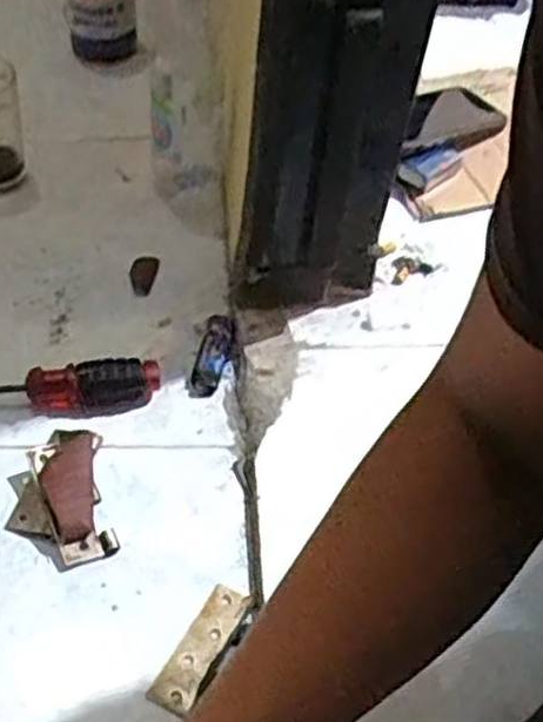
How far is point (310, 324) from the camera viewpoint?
75.6 centimetres

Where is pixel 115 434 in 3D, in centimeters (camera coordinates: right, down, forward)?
(-12.2, 5.9, 66.8)

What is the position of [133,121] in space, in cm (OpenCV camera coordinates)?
(-14.8, -24.0, 94.9)

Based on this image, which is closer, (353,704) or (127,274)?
(353,704)

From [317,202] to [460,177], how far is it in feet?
0.85

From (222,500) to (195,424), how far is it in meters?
0.08

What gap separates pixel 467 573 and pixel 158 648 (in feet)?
0.77

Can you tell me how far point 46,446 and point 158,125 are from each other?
0.35m

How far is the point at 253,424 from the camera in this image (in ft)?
2.24

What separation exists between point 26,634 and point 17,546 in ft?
0.23

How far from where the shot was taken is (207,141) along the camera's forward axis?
0.87 metres

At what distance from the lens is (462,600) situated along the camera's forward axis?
413 millimetres

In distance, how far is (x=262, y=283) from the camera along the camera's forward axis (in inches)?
29.24

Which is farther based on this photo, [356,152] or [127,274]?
[127,274]

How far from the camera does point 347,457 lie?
0.66 meters

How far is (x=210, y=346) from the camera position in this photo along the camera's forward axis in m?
0.74

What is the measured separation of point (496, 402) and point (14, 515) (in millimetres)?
366

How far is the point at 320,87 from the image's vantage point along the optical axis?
615 mm

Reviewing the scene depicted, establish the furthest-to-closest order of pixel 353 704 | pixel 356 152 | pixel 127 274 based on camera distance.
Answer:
pixel 127 274 > pixel 356 152 > pixel 353 704

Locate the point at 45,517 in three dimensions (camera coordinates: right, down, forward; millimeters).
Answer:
(-161, 111, 596)

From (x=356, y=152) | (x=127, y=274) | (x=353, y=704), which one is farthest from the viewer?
(x=127, y=274)

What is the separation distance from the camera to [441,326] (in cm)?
76.5
